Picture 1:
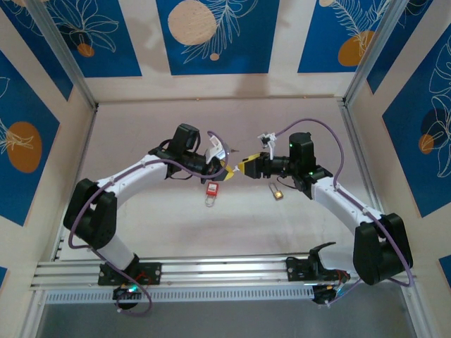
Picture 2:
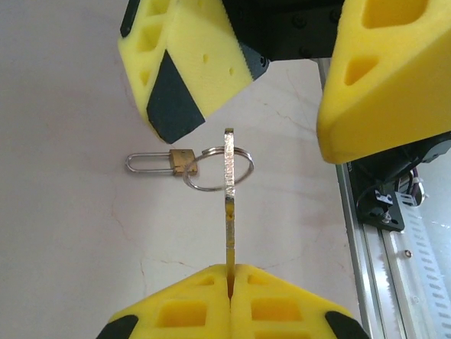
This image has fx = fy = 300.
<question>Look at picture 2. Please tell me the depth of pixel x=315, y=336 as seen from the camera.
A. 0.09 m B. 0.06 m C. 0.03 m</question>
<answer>B. 0.06 m</answer>
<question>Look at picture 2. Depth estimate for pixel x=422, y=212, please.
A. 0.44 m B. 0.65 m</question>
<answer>A. 0.44 m</answer>
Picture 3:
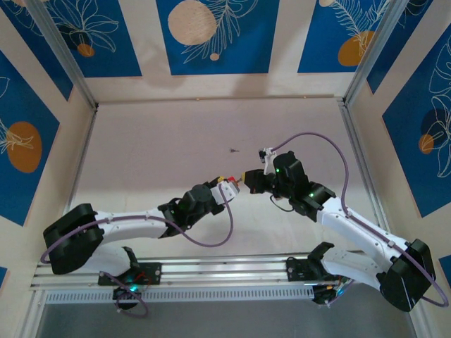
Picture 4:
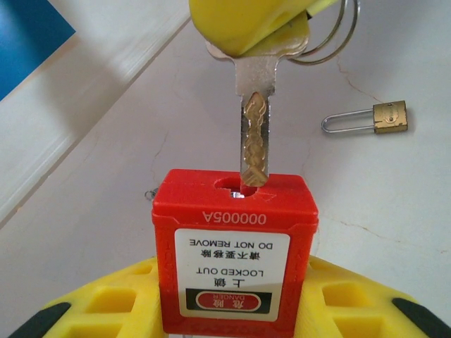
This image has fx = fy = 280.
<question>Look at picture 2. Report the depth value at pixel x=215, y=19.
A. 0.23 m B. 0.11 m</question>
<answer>B. 0.11 m</answer>
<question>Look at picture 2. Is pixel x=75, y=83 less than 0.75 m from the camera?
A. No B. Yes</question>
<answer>B. Yes</answer>
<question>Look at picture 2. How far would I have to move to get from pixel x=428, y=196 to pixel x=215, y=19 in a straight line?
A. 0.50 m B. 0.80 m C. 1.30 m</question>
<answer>A. 0.50 m</answer>
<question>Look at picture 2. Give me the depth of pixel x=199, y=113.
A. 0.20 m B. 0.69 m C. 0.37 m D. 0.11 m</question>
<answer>D. 0.11 m</answer>
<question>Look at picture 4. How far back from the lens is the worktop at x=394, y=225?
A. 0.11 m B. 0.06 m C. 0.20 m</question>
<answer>C. 0.20 m</answer>
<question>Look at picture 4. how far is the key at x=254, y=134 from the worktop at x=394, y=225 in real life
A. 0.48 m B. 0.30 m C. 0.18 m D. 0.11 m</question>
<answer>C. 0.18 m</answer>
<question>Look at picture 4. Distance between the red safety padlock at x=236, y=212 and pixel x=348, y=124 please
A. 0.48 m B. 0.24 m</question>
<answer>B. 0.24 m</answer>
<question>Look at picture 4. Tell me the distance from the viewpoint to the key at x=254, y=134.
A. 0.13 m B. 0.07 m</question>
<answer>B. 0.07 m</answer>
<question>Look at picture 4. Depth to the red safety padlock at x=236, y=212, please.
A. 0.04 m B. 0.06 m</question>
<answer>B. 0.06 m</answer>
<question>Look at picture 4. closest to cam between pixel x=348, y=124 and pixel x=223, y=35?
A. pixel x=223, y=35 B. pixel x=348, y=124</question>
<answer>A. pixel x=223, y=35</answer>
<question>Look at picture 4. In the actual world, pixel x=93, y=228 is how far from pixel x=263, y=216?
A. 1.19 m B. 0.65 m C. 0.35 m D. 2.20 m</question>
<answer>C. 0.35 m</answer>
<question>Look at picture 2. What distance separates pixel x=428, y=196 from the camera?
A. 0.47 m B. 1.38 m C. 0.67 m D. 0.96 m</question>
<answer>A. 0.47 m</answer>
